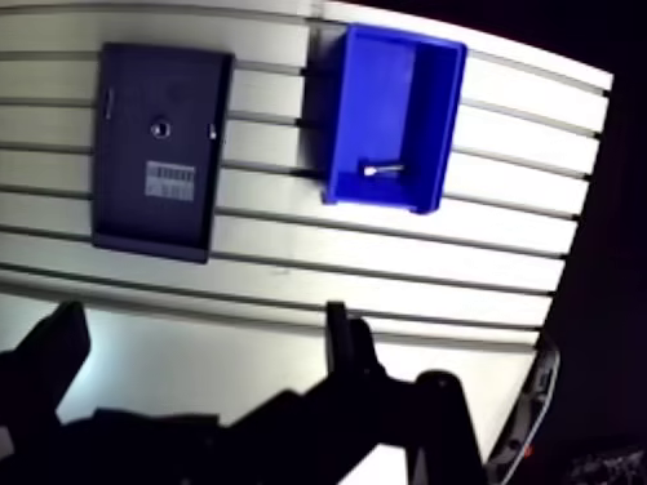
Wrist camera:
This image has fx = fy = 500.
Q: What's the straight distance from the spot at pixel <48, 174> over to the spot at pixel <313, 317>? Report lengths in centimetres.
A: 33.5
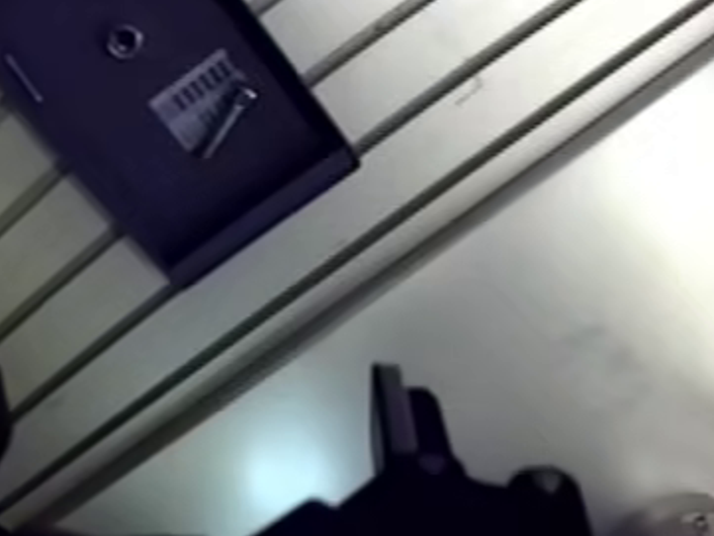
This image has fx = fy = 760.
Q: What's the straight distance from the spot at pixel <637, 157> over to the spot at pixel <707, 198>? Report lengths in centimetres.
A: 6.7
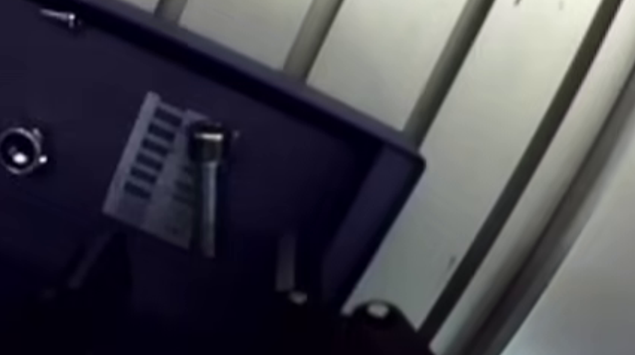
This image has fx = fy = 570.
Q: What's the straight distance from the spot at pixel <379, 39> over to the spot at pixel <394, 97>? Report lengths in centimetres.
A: 2.2
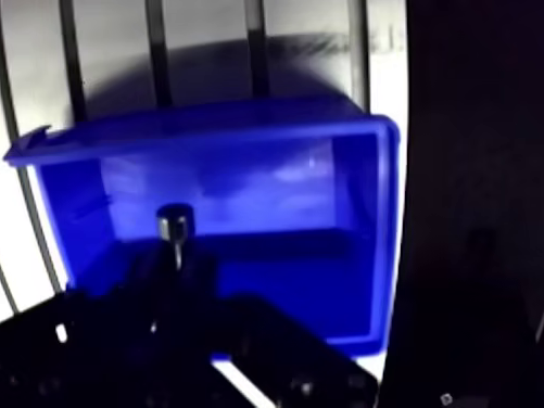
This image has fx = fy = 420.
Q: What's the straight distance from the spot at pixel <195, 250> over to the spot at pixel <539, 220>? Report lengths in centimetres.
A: 142.6
